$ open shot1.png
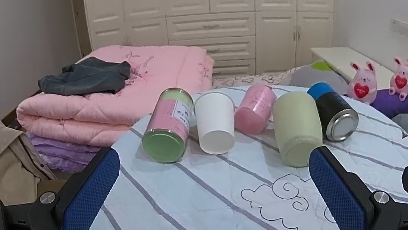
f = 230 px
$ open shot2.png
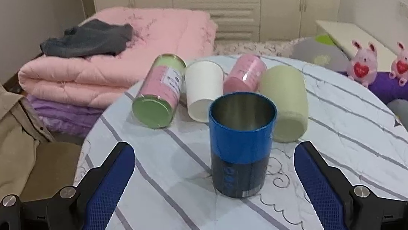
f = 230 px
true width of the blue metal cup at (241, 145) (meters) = 0.06
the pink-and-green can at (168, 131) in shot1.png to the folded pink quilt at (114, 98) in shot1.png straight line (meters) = 0.68
